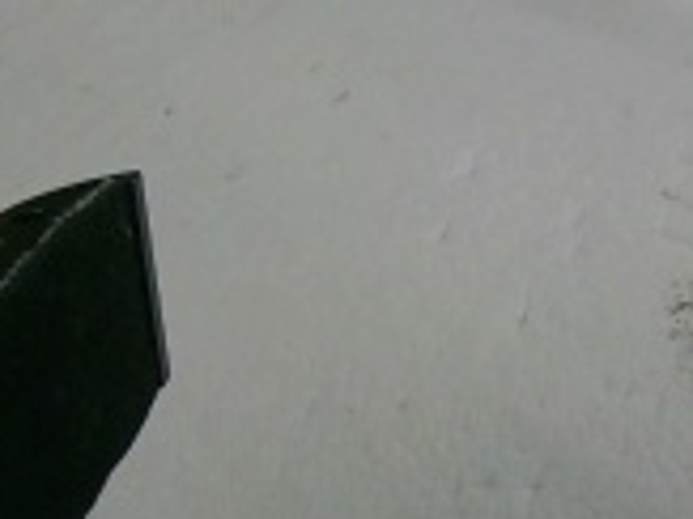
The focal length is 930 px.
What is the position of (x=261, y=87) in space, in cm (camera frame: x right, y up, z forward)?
(-2.0, 4.4, 23.8)

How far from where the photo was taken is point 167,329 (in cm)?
19.7

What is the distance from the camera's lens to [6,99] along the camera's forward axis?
0.256 m

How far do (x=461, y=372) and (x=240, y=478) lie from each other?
43 millimetres

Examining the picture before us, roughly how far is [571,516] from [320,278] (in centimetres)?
7.1

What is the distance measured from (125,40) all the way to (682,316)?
16.9 centimetres

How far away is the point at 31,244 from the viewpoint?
77mm

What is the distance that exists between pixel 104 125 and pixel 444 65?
0.086 meters

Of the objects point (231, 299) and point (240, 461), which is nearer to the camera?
point (240, 461)

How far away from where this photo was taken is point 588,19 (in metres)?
0.228

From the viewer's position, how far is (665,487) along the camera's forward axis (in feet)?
0.501

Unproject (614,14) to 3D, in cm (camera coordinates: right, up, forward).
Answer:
(6.9, 6.3, 22.7)

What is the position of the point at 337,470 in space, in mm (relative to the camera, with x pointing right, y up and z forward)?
(0, -37, 169)

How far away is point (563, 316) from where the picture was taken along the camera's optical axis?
177 mm

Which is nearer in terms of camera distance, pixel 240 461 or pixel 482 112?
pixel 240 461

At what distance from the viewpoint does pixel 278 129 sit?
227mm

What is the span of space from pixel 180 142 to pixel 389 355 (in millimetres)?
84

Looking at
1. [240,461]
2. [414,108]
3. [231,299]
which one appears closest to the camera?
[240,461]

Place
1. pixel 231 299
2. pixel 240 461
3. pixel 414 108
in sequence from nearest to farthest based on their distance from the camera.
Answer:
pixel 240 461
pixel 231 299
pixel 414 108

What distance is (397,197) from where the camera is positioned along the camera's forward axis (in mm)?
205

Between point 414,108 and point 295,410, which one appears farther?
point 414,108

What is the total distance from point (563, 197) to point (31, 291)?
14.0 cm

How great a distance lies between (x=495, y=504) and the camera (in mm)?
158
